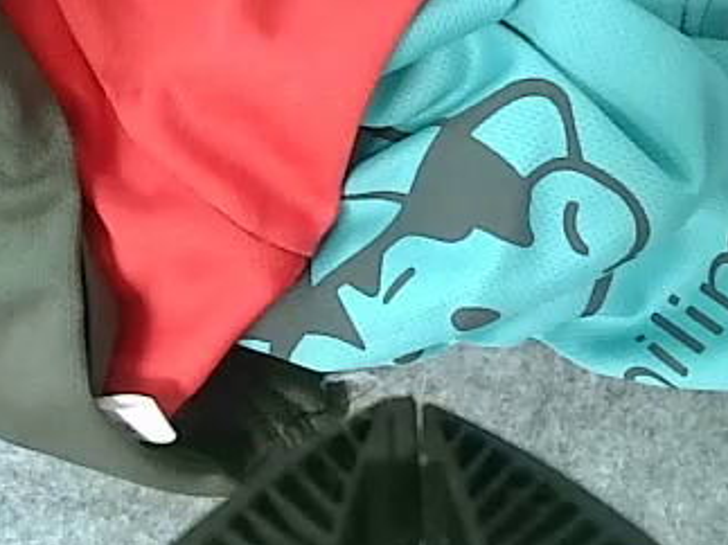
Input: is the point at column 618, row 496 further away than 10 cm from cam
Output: Yes
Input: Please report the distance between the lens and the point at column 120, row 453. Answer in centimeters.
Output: Approx. 22.3 cm
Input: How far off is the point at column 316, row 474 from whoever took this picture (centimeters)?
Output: Approx. 11.9 cm
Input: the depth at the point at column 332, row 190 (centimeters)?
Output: Approx. 20.9 cm
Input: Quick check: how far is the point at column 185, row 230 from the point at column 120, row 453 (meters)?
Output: Approx. 0.051 m
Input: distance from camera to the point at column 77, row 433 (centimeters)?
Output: Approx. 21.9 cm
